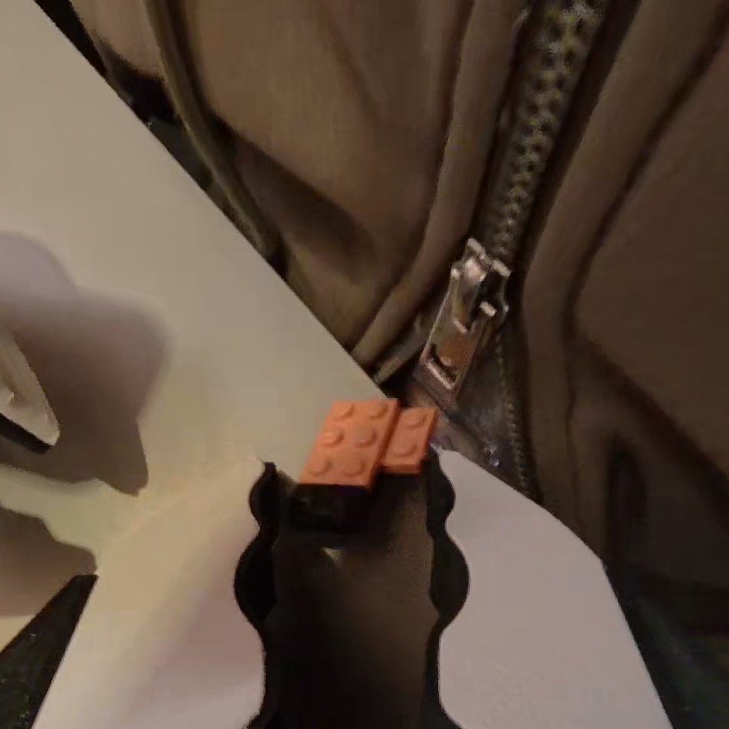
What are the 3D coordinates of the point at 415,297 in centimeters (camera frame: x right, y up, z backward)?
(1.0, 1.1, -12.9)

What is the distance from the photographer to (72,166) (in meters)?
0.182

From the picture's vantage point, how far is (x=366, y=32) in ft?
0.319

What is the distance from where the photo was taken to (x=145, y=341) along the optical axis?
16.1 cm

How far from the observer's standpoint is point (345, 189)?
12.2 centimetres

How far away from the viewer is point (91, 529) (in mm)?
141

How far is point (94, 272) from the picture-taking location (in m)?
0.169

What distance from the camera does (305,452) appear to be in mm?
149

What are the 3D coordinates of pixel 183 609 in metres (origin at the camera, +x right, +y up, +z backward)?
(-0.025, -0.034, -0.081)

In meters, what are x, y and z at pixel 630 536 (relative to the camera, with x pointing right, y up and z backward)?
(0.050, -0.033, -0.112)

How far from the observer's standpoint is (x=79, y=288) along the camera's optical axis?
0.548 ft

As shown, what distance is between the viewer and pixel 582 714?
65 mm
